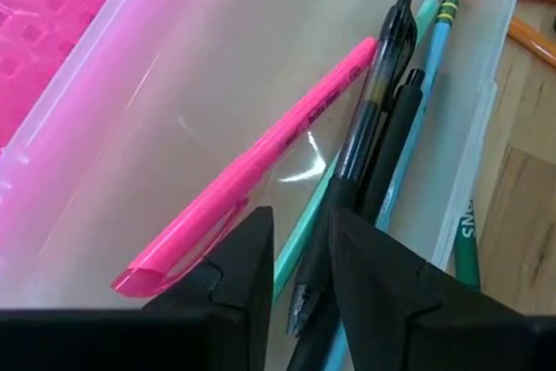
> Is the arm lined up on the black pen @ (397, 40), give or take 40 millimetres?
No
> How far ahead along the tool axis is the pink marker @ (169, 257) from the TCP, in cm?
It's 2.4 centimetres.
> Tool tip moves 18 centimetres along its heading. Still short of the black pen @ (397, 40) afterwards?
No
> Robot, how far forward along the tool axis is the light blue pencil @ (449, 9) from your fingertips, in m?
0.099 metres from the fingertips.
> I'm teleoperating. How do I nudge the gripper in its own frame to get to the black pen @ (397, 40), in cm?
Move 4.2 centimetres to the right, 4.1 centimetres up and 8.1 centimetres forward.
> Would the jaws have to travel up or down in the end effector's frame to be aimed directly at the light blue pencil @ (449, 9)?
The gripper should go up.
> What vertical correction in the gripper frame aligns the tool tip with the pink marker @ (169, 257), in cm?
Move 2.5 centimetres down.
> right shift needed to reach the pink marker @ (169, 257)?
No
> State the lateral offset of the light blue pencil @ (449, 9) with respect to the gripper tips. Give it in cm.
Something like 6.9 centimetres to the right.
